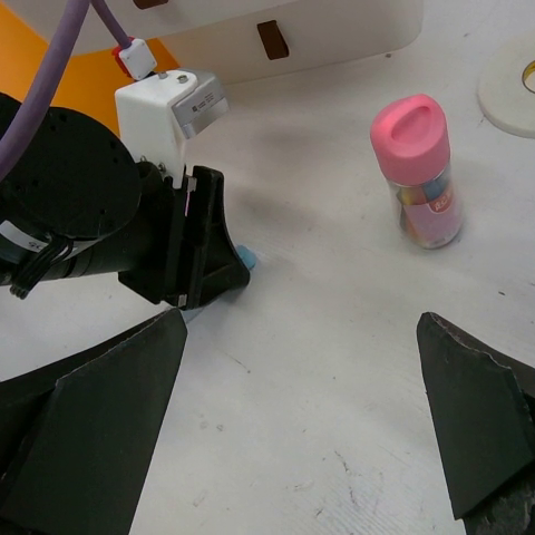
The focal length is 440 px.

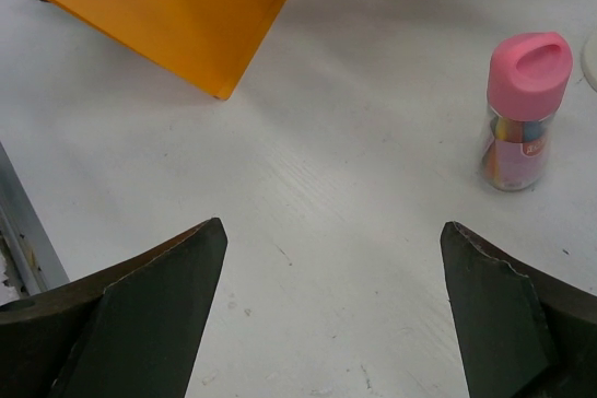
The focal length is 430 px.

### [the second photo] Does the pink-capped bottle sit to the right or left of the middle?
right

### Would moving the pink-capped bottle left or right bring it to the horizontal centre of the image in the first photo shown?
left

